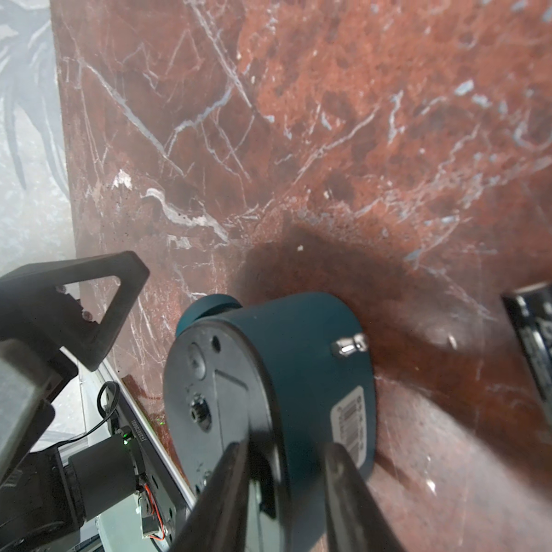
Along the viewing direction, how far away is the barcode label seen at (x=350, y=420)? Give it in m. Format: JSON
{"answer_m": 0.106}

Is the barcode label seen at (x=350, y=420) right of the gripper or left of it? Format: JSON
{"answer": "right"}

